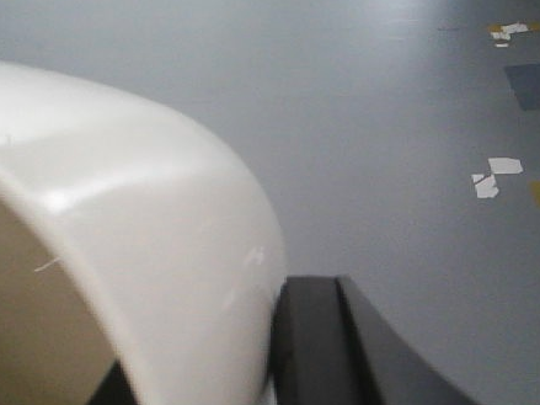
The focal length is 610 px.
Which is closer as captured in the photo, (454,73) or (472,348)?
(472,348)

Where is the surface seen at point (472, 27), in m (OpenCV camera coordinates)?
(0.565, -0.488, 1.689)

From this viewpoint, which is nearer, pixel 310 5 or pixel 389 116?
pixel 389 116

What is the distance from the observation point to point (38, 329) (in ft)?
0.604

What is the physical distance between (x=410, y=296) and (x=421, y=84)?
616mm

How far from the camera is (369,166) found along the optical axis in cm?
141.8

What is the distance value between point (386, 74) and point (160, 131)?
5.099ft

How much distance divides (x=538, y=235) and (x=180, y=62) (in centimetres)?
103.2

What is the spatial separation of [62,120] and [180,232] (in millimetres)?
27

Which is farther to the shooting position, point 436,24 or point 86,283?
point 436,24

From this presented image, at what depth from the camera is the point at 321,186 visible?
1397 mm

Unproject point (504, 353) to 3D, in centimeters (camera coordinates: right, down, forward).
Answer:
(41.8, 26.8, 113.0)

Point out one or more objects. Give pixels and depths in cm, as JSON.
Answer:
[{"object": "bin", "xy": [103, 214], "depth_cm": 8.9}]

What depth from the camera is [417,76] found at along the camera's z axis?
1588 mm

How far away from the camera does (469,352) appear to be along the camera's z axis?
3.732ft

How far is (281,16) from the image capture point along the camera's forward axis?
180.1 centimetres

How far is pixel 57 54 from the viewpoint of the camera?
5.876 ft

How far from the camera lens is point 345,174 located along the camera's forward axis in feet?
4.634
